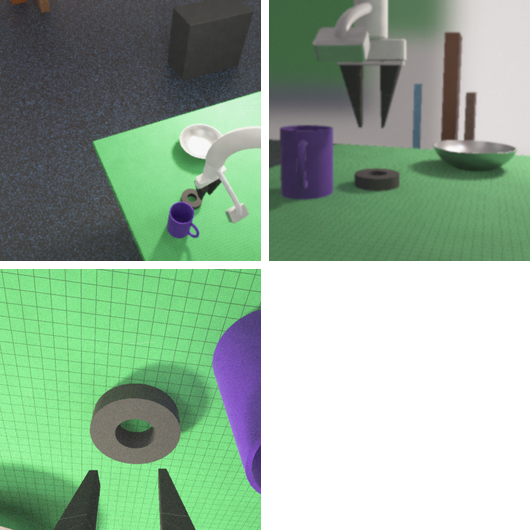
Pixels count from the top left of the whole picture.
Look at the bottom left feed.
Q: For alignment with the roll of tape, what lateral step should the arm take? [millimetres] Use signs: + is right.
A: 4
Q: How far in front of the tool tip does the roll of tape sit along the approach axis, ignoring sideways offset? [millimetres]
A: 78
